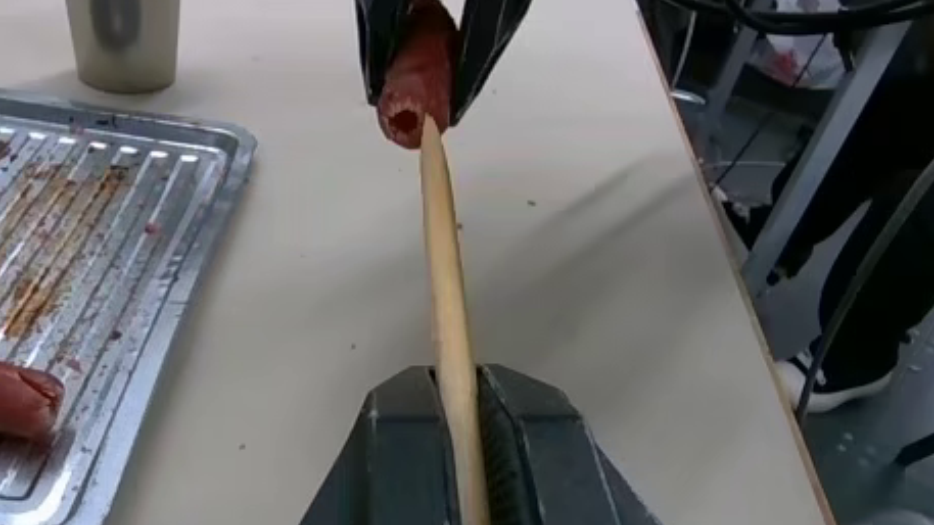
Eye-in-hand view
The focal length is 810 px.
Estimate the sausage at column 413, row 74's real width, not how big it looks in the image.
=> Side to side, the width of the sausage at column 413, row 74 is about 1.3 cm.
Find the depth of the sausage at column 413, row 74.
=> The camera is separated from the sausage at column 413, row 74 by 16.1 cm.
